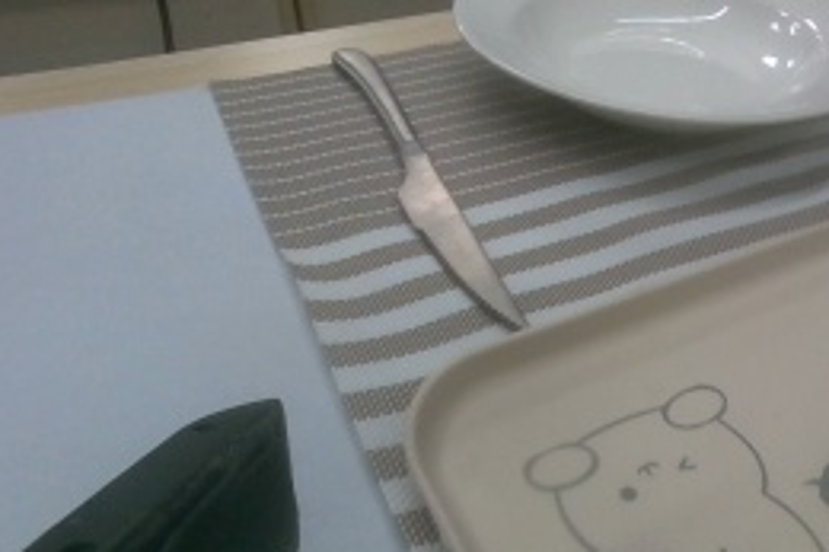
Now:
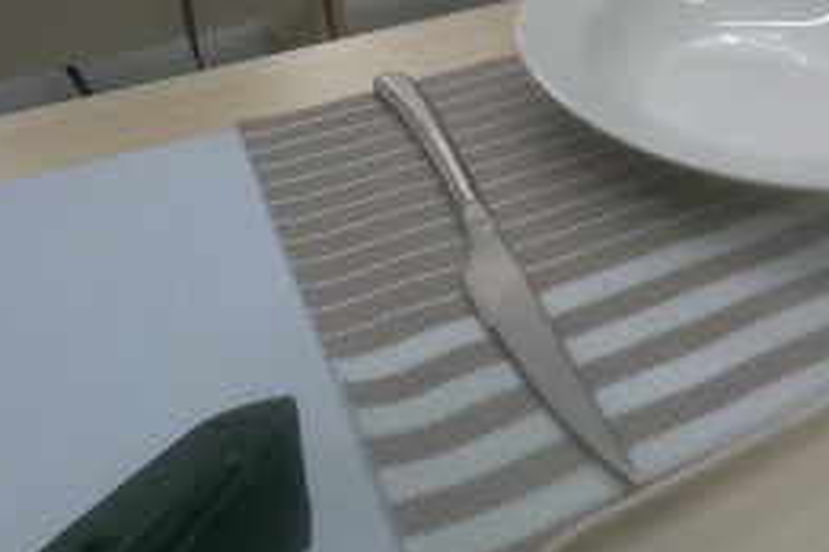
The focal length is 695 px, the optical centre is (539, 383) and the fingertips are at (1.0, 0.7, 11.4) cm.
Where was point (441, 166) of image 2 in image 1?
[385, 116]
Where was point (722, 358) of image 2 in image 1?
[613, 256]
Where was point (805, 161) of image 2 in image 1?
[683, 105]
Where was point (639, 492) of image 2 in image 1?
[526, 330]
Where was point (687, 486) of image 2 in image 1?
[567, 330]
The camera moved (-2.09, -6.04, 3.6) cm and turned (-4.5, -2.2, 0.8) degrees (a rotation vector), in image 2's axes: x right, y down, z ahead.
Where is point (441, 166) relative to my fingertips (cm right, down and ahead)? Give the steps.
Match in image 1: (385, 116)
Lens distortion: small
Without the rotation = (385, 116) rotated by (4.5, 2.2, -0.8) degrees = (404, 56)
Disparity in y = 56 - 166 = -110 px
Pixels from centre = 56 - 383 = -327 px
Depth = (focal length * move down - pixels from centre * move ahead) / disparity = (695 * (-6.04) - (-327) * 3.6) / (-110) = (-4197.8 - (-1177.2)) / (-110) = -3020.6 / (-110) = 27.5 cm
Right of the camera = (x - centre x) * depth / focal length = (441 - 539) * 27.5 / 695 = -3.9 cm
Down from the camera = (y - centre y) * depth / focal length = (166 - 383) * 27.5 / 695 = -8.6 cm
Offset = (right, down, depth) - fingertips = (-3.9, -8.6, 27.5) - (1.0, 0.7, 11.4) = (-4.9, -9.3, 16.1) cm
Between the fingers? no
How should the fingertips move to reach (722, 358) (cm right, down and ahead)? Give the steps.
Match in image 1: (613, 256)
Lens distortion: small
Without the rotation = (613, 256) rotated by (4.5, 2.2, -0.8) degrees = (639, 197)
Disparity in y = 197 - 358 = -161 px
Pixels from centre = 197 - 383 = -186 px
Depth = (focal length * move down - pixels from centre * move ahead) / disparity = (695 * (-6.04) - (-186) * 3.6) / (-161) = (-4197.8 - (-669.6)) / (-161) = -3528.2 / (-161) = 21.9 cm
Right of the camera = (x - centre x) * depth / focal length = (722 - 539) * 21.9 / 695 = 5.8 cm
Down from the camera = (y - centre y) * depth / focal length = (358 - 383) * 21.9 / 695 = -0.8 cm
Offset = (right, down, depth) - fingertips = (5.8, -0.8, 21.9) - (1.0, 0.7, 11.4) = (4.8, -1.5, 10.5) cm
Between the fingers? no
